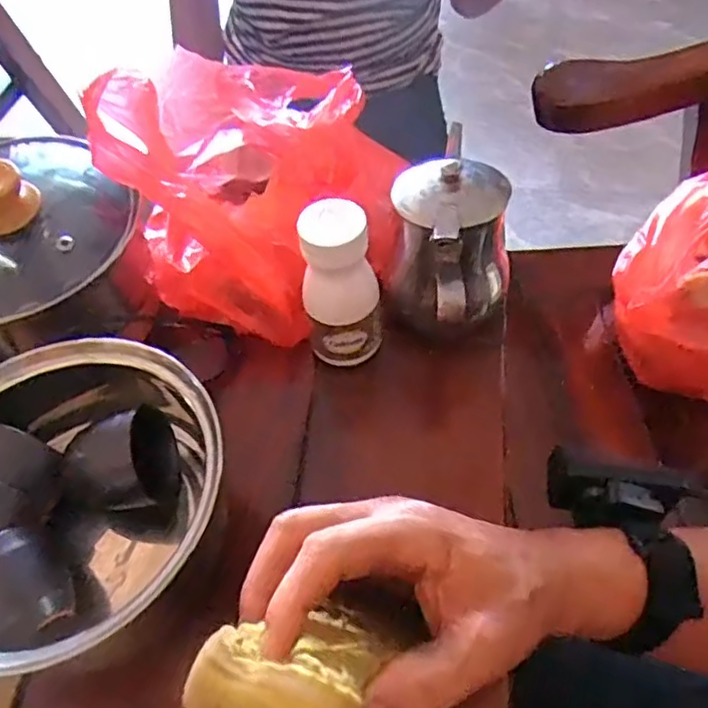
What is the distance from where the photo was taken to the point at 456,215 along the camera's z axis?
37.3cm

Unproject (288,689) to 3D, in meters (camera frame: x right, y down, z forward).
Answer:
(-0.023, 0.118, 0.228)

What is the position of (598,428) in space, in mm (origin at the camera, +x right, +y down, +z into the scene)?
(325, 99, 858)

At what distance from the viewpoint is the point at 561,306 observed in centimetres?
81.5

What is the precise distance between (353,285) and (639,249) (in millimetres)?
435

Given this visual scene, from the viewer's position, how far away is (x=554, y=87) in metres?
0.688

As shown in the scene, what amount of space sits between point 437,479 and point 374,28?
2.307 ft

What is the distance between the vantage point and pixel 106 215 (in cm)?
43.0

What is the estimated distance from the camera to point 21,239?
0.408 metres

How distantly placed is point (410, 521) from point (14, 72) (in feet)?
3.918

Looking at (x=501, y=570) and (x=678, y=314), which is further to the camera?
(x=678, y=314)

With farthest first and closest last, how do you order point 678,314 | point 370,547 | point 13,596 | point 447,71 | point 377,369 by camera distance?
point 447,71 > point 678,314 > point 377,369 > point 13,596 > point 370,547

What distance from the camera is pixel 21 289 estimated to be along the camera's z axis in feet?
1.324

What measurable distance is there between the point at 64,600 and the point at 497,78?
157.4cm

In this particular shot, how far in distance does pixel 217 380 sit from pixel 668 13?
1642mm

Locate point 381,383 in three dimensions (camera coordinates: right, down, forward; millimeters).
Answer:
(20, 22, 481)

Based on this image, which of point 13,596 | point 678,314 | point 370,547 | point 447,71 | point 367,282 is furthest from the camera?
point 447,71

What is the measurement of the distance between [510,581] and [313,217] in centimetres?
21.9

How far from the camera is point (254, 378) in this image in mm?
454

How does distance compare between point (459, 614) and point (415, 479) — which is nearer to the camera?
point (459, 614)

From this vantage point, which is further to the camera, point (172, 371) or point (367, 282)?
point (367, 282)

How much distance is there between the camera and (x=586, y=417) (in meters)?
0.858

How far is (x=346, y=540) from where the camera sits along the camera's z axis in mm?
264
